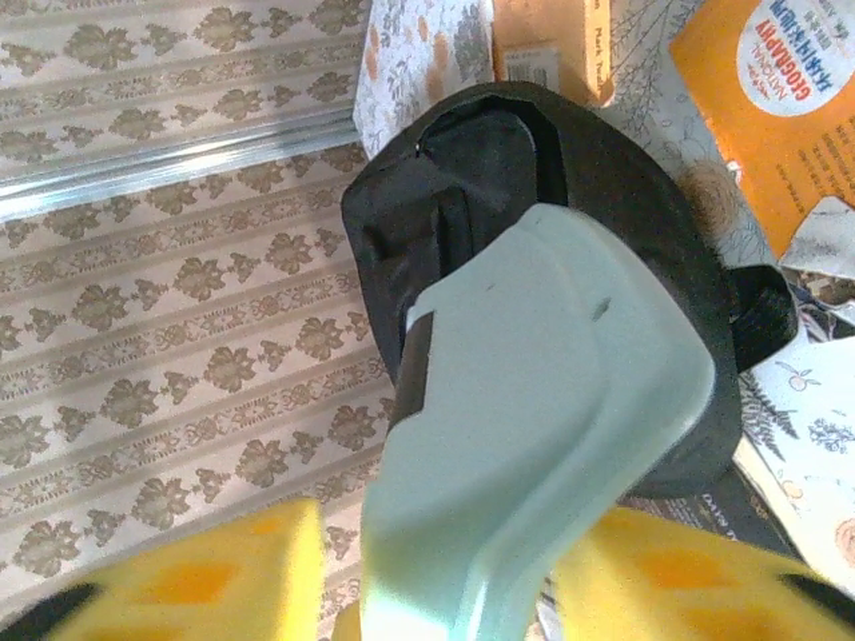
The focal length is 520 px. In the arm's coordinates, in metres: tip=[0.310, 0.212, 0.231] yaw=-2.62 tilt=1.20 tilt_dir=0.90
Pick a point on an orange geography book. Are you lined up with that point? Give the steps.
Orange geography book: pixel (788, 80)
Where the gripper would land if it went straight down: right of the picture
Gap right in the picture ≈ -0.104 m
Gap up in the picture ≈ 0.010 m
Picture right, in the arm's axes = (cos(yaw), sin(yaw)) = (cos(-2.62), sin(-2.62)) = (-0.867, -0.498)
Picture up, in the arm's axes = (-sin(yaw), cos(yaw)) = (0.498, -0.867)
Move = gap right * picture right + gap up * picture up = -0.104 * (-0.867, -0.498) + 0.010 * (0.498, -0.867) = (0.095, 0.043) m
Target = tip + move = (0.310, 0.212) + (0.095, 0.043) = (0.405, 0.255) m
Length of the move = sqrt(0.095^2 + 0.043^2) = 0.104 m
Lined up (within 0.02 m)? 0.104 >= 0.02, so no
